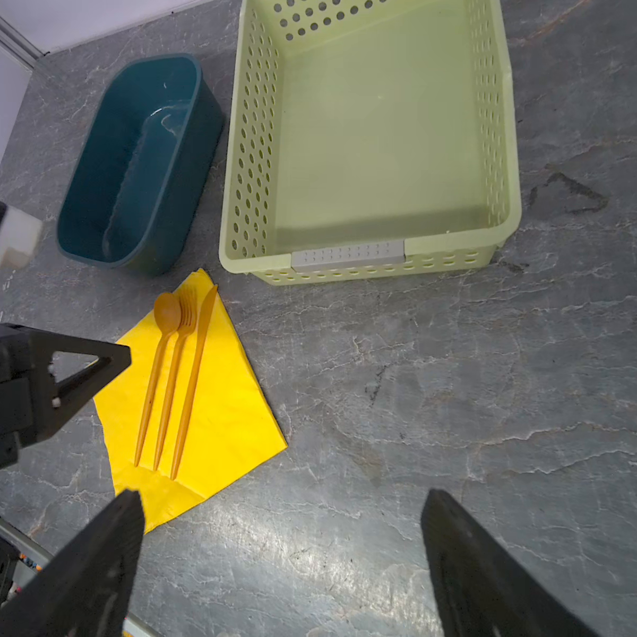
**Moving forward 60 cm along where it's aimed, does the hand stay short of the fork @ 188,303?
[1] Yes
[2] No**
2

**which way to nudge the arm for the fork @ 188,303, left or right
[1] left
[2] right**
1

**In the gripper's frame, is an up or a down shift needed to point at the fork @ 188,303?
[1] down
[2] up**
1

